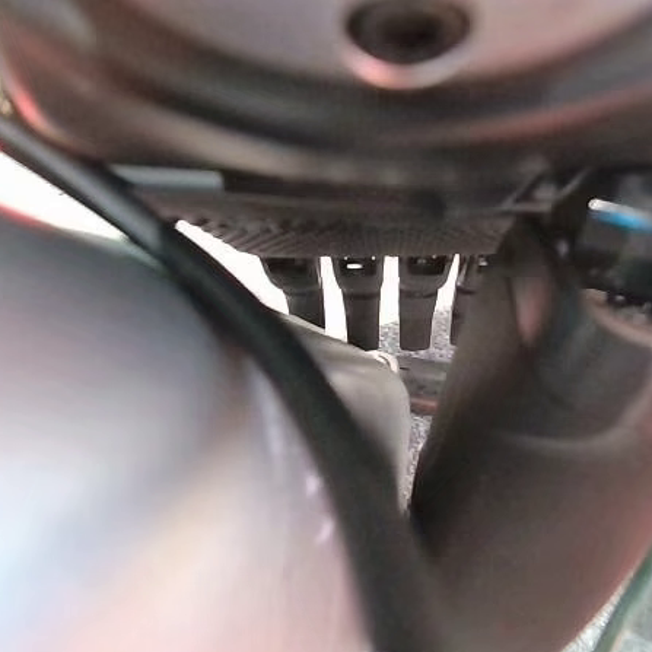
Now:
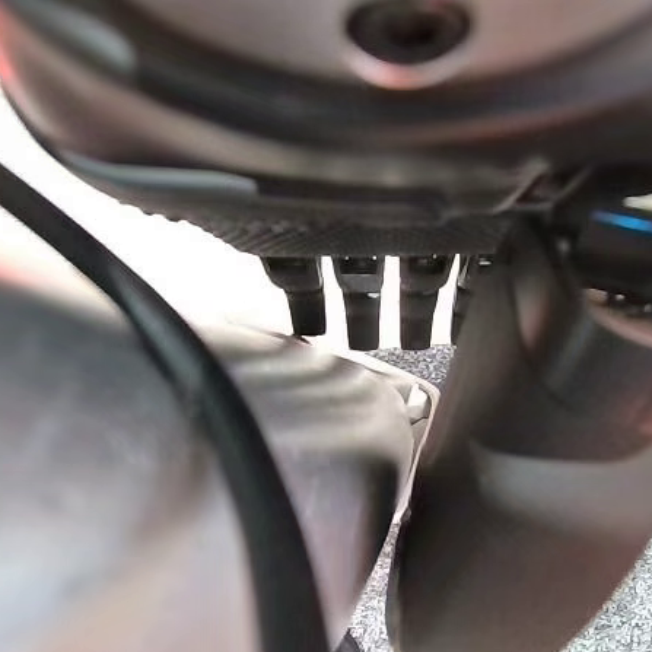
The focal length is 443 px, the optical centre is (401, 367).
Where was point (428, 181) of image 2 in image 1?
on the gripper
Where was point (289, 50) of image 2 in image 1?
on the gripper
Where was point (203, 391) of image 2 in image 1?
moved
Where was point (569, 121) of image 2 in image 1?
on the gripper
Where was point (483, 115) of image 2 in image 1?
on the gripper
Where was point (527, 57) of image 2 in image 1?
on the gripper
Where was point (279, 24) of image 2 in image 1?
on the gripper
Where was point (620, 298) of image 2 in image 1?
on the gripper
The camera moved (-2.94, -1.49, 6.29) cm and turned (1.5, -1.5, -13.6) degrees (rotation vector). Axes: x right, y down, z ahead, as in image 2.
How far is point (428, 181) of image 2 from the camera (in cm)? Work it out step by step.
In image 1: it moves with the camera, so can't triangulate
Estimated depth: about 5.9 cm
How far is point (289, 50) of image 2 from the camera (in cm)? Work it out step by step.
In image 1: it moves with the camera, so can't triangulate
Estimated depth: about 4.8 cm
